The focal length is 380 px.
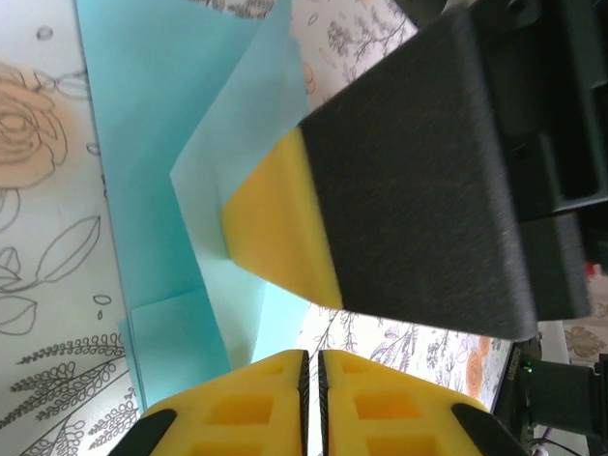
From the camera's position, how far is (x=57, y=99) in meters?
0.095

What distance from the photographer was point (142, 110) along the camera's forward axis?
0.112 meters

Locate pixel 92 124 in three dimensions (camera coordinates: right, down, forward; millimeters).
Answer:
(-57, -28, 101)

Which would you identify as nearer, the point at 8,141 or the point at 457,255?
the point at 457,255

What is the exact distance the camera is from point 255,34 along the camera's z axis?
15.0 centimetres

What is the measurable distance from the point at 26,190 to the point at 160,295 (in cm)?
4.4

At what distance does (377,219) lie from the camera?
68 mm

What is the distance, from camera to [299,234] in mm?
74

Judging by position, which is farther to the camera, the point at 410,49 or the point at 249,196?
the point at 249,196

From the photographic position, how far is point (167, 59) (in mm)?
120

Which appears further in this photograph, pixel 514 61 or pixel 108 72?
pixel 108 72

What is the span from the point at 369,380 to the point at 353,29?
193 millimetres

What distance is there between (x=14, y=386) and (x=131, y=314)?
0.096 feet

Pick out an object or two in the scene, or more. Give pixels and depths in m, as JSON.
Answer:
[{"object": "paper", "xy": [159, 140], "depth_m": 0.115}]

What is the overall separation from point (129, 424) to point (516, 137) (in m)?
0.118

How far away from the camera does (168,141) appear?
0.387 feet

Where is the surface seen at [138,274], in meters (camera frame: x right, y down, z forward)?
(-0.047, 0.013, 0.108)

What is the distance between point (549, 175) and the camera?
2.73 inches
